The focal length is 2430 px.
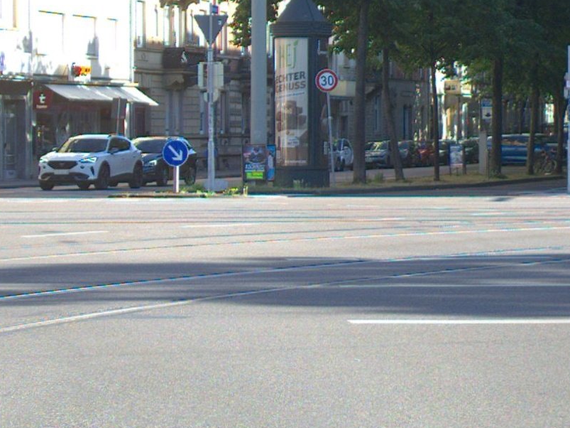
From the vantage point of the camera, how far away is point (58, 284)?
20.3m

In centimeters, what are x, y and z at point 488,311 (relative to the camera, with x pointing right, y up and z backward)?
(150, -71, -1796)

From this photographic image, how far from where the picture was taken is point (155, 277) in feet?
69.5

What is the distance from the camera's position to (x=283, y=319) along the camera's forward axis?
17.2 meters

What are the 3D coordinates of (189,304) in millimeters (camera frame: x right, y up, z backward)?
(-722, -677, -18285)

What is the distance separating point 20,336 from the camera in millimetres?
15748

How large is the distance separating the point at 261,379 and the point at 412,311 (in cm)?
484

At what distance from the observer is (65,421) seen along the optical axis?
11.5 m

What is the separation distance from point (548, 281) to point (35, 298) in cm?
462

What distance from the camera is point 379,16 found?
74.5m

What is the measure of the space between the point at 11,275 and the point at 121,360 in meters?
6.97

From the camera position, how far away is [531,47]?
79.1 meters

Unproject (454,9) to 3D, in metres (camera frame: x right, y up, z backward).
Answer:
(5.16, 6.17, -73.84)

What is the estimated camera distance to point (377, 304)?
18512 mm

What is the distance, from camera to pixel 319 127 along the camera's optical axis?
65.0 meters
